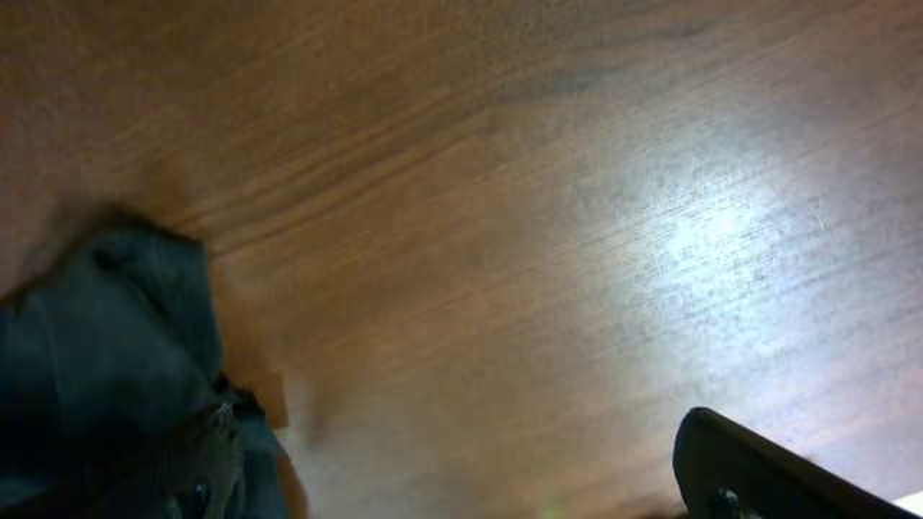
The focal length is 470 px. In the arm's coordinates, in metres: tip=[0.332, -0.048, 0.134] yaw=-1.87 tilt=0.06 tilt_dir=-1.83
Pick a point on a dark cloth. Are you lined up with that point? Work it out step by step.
Dark cloth: pixel (110, 343)
Spot straight below the gripper: (439, 206)
Error right in the image ≈ -0.169 m
Error up in the image ≈ -0.067 m
Image right, in the arm's axes = (cos(yaw), sin(yaw)) = (cos(-1.87), sin(-1.87)) = (-0.295, -0.956)
Image up, in the arm's axes = (-sin(yaw), cos(yaw)) = (0.956, -0.295)
Move = error right × image right + error up × image up = -0.169 × (-0.295, -0.956) + (-0.067) × (0.956, -0.295) = (-0.014, 0.181) m
Goal = tip + move = (0.332, -0.048) + (-0.014, 0.181) = (0.318, 0.133) m
Length of the move = √((-0.014)² + 0.181²) = 0.182 m
Lined up (within 0.02 m)? 0.182 ≥ 0.02, so no
